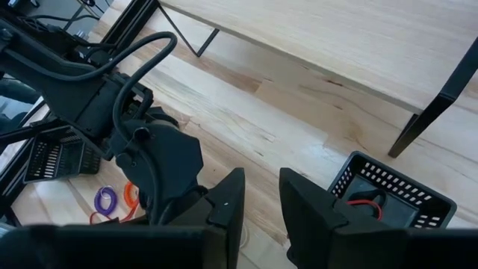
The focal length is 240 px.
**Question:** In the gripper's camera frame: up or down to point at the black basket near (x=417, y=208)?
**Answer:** Down

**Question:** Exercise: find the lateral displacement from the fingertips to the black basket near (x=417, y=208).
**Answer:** 20.8 cm to the right

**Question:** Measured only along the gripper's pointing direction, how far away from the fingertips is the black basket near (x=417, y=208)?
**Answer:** 15.1 cm

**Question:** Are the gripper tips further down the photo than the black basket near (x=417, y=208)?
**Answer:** No

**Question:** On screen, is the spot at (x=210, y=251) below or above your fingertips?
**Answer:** Below

